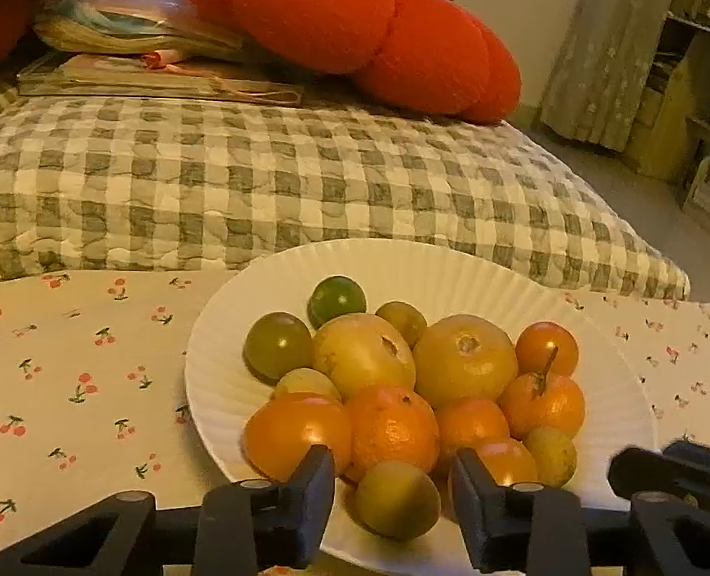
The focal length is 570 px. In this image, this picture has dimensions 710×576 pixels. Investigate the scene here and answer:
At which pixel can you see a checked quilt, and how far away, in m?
(255, 182), 0.347 m

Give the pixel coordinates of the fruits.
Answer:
[404, 377]

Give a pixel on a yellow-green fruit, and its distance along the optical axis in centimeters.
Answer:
(397, 499), 17.6 centimeters

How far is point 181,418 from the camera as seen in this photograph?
247 millimetres

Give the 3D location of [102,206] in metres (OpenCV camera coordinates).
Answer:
(-0.149, -0.050, 0.313)

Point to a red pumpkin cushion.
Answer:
(347, 14)

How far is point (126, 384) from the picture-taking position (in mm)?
257

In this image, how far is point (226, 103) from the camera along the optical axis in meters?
0.429

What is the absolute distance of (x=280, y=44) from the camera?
1.377 feet

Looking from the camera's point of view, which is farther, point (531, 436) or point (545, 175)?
point (545, 175)

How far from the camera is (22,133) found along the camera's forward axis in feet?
1.078

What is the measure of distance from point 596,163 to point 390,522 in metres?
2.233

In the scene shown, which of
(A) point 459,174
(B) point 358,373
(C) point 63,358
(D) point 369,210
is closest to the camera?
(B) point 358,373

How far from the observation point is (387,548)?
0.560 ft

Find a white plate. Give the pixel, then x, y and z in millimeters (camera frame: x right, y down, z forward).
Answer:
(616, 419), at (120, 60, 238)

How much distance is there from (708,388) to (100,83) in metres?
0.521

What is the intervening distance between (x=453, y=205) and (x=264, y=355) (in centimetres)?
20.1

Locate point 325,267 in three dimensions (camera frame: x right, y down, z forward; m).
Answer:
(-0.016, -0.011, 0.305)

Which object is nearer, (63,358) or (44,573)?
(44,573)

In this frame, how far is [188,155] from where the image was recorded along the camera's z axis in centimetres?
34.1

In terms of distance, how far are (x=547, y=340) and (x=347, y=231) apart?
152 mm

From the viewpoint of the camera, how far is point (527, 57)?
221.6cm
